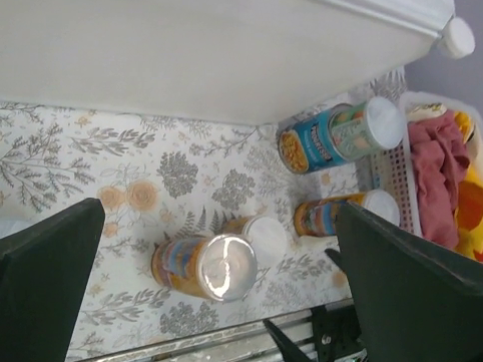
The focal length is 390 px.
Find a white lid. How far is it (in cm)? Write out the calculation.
Location: (386, 122)
Opposite edges: (373, 97), (397, 145)
Size in pixels = √((397 - 373)² + (145 - 97)²) = 54 px
Actual size ≈ 6.7 cm
Depth = focal length · actual size / size in pixels = 390 · 6.7 / 54 = 48.4 cm
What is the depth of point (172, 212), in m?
0.51
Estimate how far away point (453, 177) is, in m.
0.62
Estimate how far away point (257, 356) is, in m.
0.53
